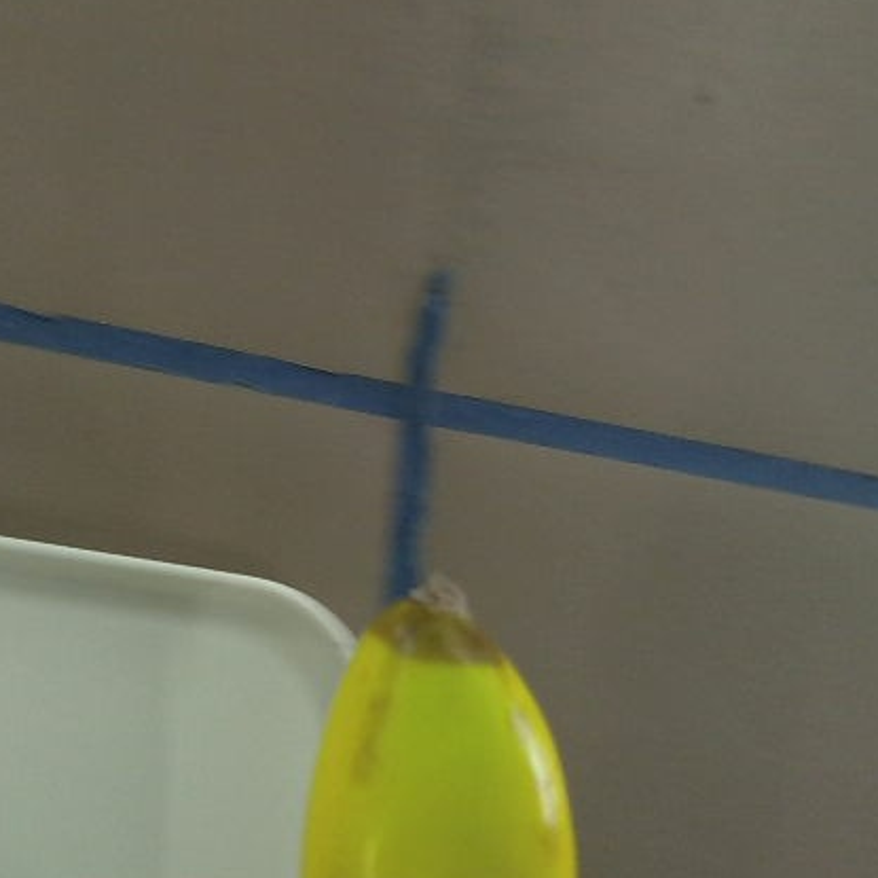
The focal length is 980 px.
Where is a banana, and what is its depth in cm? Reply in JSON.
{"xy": [441, 857], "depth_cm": 13.0}
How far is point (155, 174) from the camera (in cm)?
26.9
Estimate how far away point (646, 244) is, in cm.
28.0
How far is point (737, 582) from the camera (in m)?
0.269
